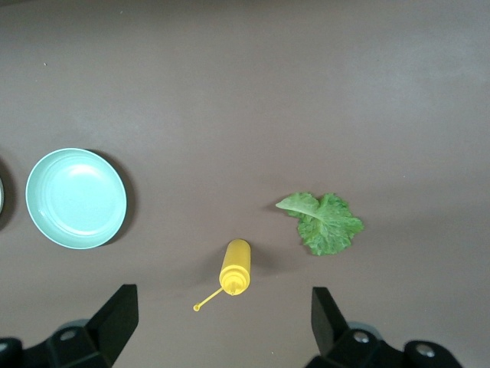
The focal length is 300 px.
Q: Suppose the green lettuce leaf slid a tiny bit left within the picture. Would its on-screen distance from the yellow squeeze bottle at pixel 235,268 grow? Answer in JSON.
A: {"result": "no"}
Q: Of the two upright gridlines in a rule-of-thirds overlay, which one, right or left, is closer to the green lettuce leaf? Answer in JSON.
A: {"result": "right"}
